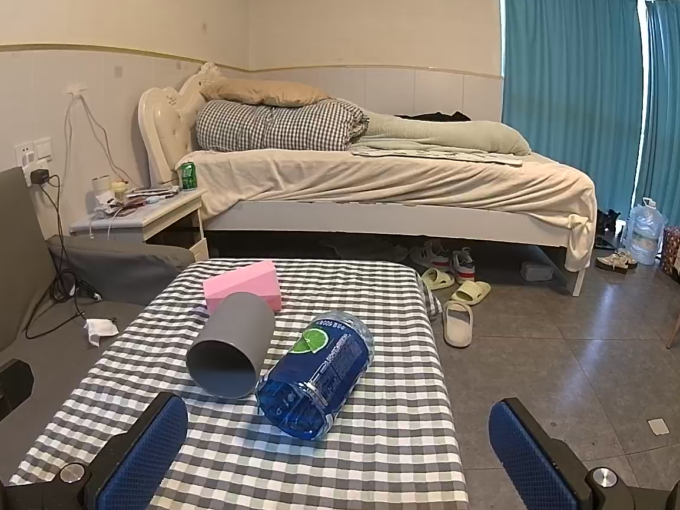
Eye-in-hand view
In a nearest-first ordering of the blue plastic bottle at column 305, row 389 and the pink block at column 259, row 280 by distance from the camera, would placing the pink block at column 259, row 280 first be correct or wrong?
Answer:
Wrong
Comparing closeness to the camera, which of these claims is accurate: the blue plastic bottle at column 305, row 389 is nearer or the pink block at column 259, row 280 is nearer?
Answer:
The blue plastic bottle is nearer
